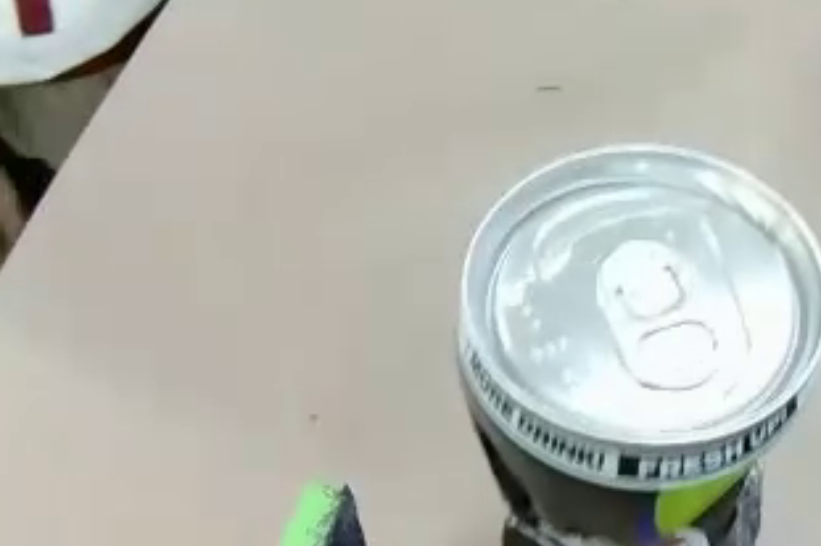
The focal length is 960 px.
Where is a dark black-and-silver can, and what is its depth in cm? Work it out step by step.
Position in the image: (645, 288)
Edge pixels: (461, 349), (761, 458)
Size in pixels = √((761 − 461)² + (458 − 349)²) = 319 px
Physical size ≈ 4.5 cm
Distance from the camera = focal length × physical size / size in pixels = 960 × 4.5 / 319 = 13.5 cm
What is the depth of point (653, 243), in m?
0.138
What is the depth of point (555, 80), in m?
0.340
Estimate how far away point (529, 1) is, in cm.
36.7
